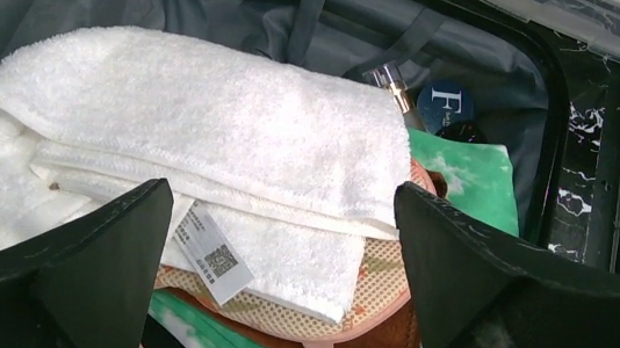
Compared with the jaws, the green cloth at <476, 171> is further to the right in the image.
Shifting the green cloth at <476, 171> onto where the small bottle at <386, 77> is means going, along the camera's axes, 61 mm left, 85 mm up and 63 mm forward.
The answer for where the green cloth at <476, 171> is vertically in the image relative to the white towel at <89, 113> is down.
